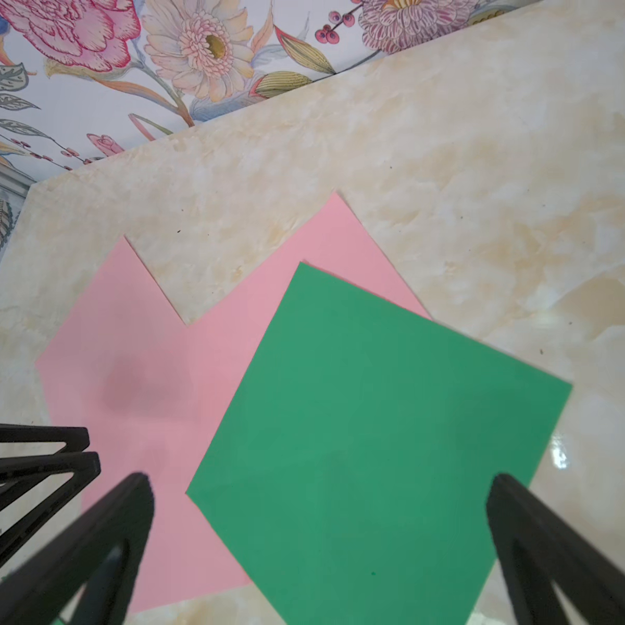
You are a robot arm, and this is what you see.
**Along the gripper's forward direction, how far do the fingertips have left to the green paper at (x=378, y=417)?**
101 mm

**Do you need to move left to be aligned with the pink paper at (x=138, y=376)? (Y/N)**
Y

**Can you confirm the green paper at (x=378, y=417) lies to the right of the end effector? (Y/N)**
Y

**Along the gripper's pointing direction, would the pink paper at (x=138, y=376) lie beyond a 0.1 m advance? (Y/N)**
Y

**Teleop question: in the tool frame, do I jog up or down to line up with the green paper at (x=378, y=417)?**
down

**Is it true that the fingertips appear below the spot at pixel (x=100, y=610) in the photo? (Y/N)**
N

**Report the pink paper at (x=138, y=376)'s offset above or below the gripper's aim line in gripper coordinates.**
down by 124 mm

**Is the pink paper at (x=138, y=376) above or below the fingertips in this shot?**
above

